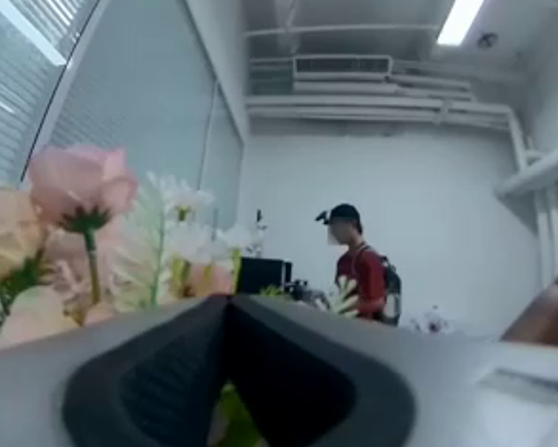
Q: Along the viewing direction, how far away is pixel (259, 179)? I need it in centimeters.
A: 270.9 centimeters.
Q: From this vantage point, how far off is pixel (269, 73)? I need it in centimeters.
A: 265.6 centimeters.
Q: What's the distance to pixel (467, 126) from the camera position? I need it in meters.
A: 2.870 meters.
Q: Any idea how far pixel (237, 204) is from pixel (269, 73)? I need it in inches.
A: 54.4 inches.
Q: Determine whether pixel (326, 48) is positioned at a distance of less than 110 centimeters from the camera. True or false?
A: False.
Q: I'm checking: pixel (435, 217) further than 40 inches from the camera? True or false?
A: True.
